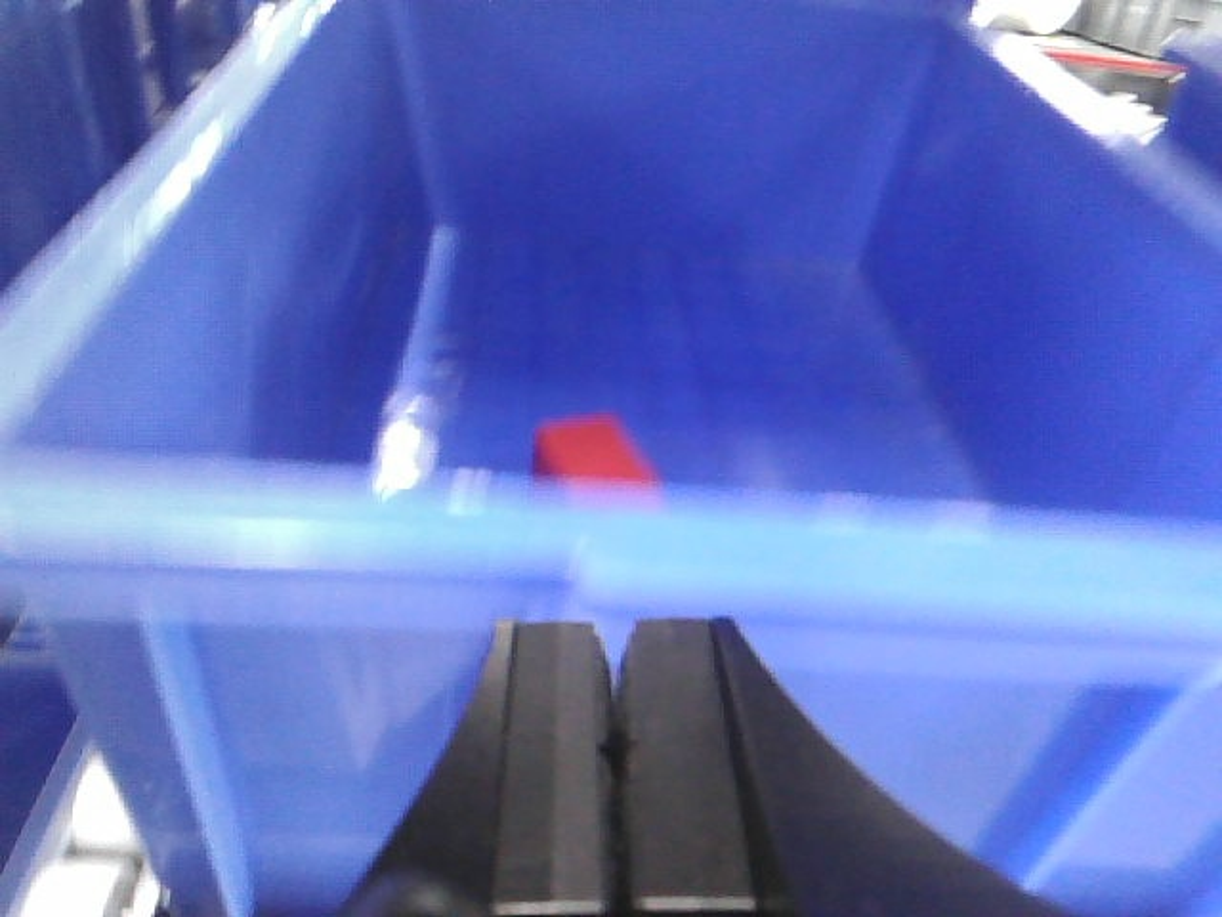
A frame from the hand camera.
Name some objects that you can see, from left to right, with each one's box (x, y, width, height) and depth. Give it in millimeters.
blue plastic bin: [0, 0, 1222, 917]; 562 mm
red block: [533, 413, 128, 74]; 393 mm

